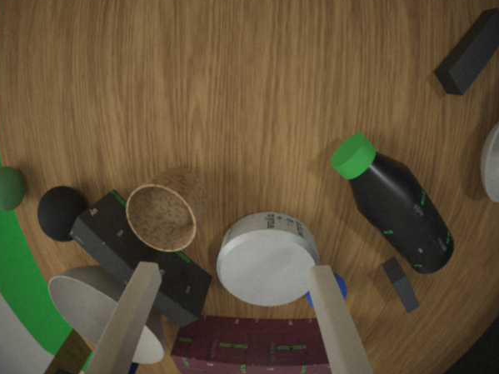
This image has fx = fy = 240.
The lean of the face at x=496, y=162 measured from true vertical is 89 degrees.
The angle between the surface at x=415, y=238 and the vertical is 77 degrees.
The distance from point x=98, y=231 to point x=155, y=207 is 55 mm.
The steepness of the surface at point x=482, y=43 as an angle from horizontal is 0 degrees.
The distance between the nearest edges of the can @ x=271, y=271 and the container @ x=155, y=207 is 24 mm.
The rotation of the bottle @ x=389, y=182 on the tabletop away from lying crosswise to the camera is 39 degrees.
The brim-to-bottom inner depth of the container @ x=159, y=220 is 37 mm.
